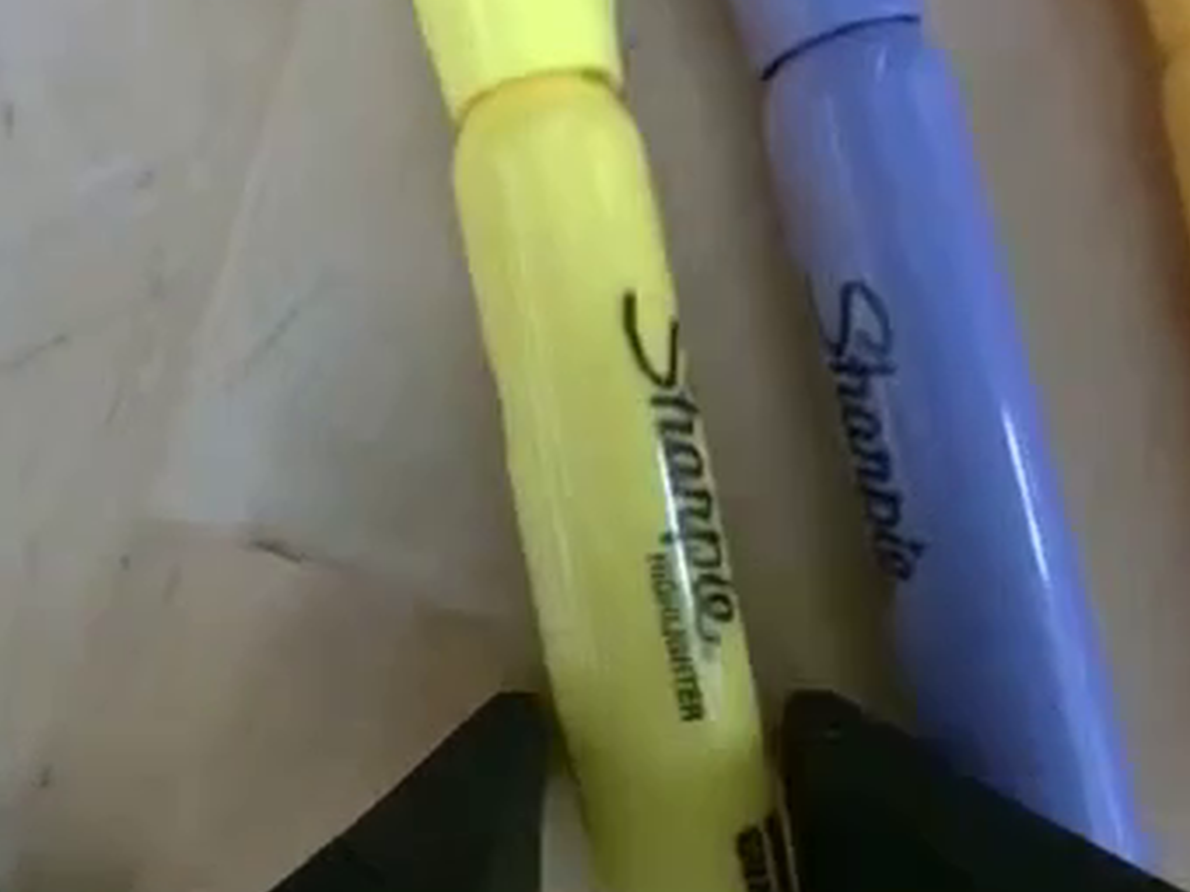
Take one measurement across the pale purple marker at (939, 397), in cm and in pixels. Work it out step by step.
Physical size ≈ 1.6 cm
Endpoints: (845, 422), (1028, 374)
Size in pixels = √((1028 - 845)² + (422 - 374)²) = 189 px
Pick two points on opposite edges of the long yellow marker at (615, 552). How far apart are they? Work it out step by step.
Physical size ≈ 1.6 cm
Endpoints: (531, 570), (723, 531)
Size in pixels = √((723 - 531)² + (570 - 531)²) = 196 px
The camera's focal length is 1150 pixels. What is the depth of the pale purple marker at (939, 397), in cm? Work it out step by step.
Distance from the camera = focal length × physical size / size in pixels = 1150 × 1.6 / 189 = 9.7 cm
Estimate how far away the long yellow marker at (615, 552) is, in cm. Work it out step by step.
Distance from the camera = focal length × physical size / size in pixels = 1150 × 1.6 / 196 = 9.4 cm
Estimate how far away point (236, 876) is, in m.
0.11
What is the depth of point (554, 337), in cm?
9.2
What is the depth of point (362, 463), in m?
0.11
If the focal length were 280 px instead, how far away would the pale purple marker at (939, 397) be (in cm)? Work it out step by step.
Distance from the camera = focal length × physical size / size in pixels = 280 × 1.6 / 189 = 2.4 cm
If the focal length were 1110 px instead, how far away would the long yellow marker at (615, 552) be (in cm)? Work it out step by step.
Distance from the camera = focal length × physical size / size in pixels = 1110 × 1.6 / 196 = 9.1 cm
